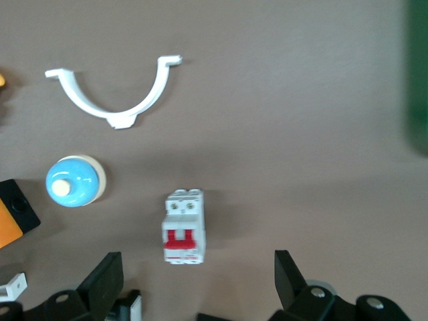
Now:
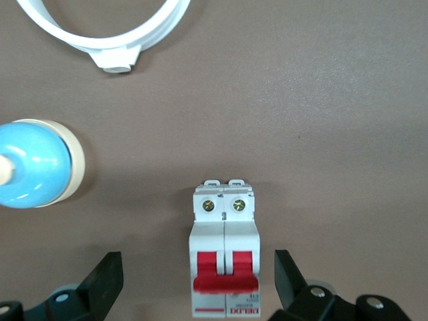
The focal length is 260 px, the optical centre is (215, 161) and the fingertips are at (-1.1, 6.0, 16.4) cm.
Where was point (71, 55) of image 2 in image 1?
[96, 119]
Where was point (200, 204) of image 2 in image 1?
[170, 205]
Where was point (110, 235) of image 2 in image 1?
[122, 221]
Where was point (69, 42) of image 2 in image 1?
[95, 114]
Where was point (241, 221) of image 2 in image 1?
[191, 214]
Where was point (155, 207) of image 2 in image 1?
[147, 205]
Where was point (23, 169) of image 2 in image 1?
[75, 186]
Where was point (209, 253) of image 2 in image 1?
[172, 230]
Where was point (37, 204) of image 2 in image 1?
[81, 204]
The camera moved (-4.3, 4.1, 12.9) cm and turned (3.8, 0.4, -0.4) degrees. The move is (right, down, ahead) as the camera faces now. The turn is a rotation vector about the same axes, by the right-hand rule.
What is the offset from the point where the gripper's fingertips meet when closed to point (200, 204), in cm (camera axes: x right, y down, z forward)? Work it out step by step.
Same point in image 1: (170, 205)
Lens distortion: small
Corrected for the turn = (170, 205) rotated by (-3.8, -0.4, 0.4) degrees = (167, 223)
Shift in x = 167 − 200 = -33 px
Pixels from centre = 167 − 215 = -48 px
Depth = (focal length × move right − pixels from centre × move ahead) ÷ shift = (260 × (-4.3) − (-48) × 12.9) ÷ (-33) = (-1118 − (-619.2)) ÷ (-33) = -498.8 ÷ (-33) = 15.1 cm
Right of the camera = (x − centre x) × depth ÷ focal length = (200 − 215) × 15.1 ÷ 260 = -0.9 cm
Down from the camera = (y − centre y) × depth ÷ focal length = (204 − 161) × 15.1 ÷ 260 = 2.5 cm
Offset = (right, down, depth) − fingertips = (-0.9, 2.5, 15.1) − (-1.1, 6.0, 16.4) = (0.2, -3.5, -1.3) cm
Between the fingers? no
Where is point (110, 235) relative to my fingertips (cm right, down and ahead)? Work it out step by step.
Same point in image 1: (122, 221)
Lens distortion: small
Corrected for the turn = (122, 221) rotated by (-3.8, -0.4, 0.4) degrees = (118, 239)
Shift in x = 118 − 110 = 8 px, too small to triangulate
Depth ≈ 19.8 cm
Right of the camera = (x − centre x) × depth ÷ focal length = (110 − 215) × 19.8 ÷ 260 = -8.0 cm
Down from the camera = (y − centre y) × depth ÷ focal length = (235 − 161) × 19.8 ÷ 260 = 5.6 cm
Offset = (right, down, depth) − fingertips = (-8.0, 5.6, 19.8) − (-1.1, 6.0, 16.4) = (-6.9, -0.4, 3.4) cm
Between the fingers? no
